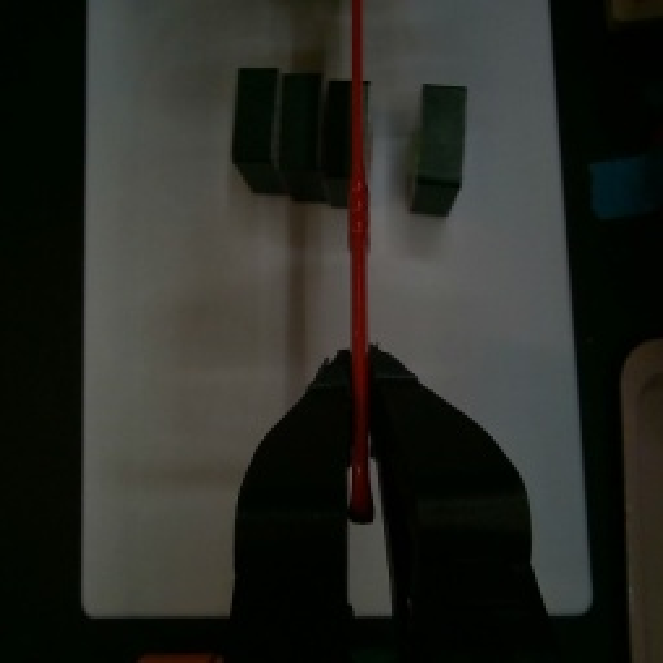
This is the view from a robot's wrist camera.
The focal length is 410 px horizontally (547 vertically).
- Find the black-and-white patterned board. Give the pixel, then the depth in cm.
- I don't see any black-and-white patterned board in this image.
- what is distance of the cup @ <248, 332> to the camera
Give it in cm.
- I can't find the cup in this picture.
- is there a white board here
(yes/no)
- yes
